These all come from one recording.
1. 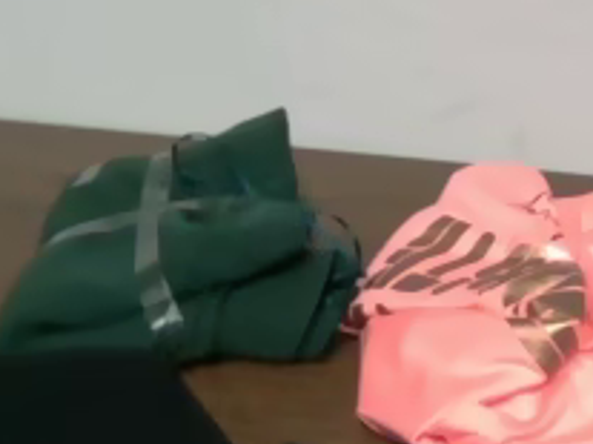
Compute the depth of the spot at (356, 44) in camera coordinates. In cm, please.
Approximately 60.1 cm.
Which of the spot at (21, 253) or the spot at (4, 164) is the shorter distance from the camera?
The spot at (21, 253).
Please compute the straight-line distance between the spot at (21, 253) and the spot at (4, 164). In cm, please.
Approximately 12.3 cm.
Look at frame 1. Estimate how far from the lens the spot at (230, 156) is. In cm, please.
Approximately 50.9 cm.
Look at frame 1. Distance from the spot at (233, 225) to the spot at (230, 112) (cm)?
Approximately 23.1 cm.
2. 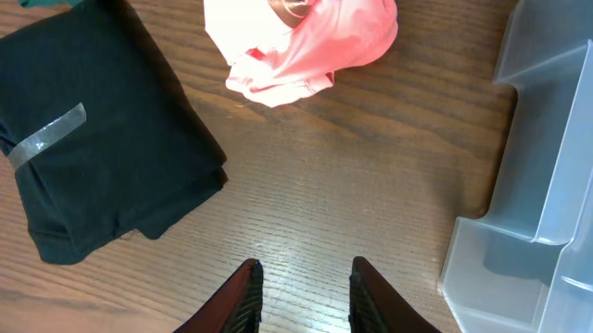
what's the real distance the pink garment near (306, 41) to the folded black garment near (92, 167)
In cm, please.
Approximately 17.2 cm.
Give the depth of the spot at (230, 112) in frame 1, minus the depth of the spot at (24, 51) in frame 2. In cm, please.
43.5 cm.
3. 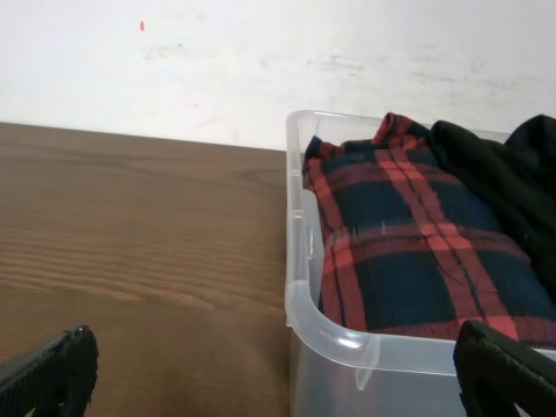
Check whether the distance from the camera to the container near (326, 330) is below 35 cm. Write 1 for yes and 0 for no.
1
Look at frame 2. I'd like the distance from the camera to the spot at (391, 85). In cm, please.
Approximately 22.9 cm.
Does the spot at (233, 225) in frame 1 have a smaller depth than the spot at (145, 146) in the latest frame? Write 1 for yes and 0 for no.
1
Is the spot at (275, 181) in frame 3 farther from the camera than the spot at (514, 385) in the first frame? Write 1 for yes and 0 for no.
1
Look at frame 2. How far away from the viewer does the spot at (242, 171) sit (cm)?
Approximately 24.5 cm.
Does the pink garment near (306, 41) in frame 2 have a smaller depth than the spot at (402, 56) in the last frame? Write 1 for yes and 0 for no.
1
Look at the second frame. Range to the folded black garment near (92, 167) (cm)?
Approximately 21.1 cm.
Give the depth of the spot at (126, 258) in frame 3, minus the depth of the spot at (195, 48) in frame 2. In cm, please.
10.9 cm.
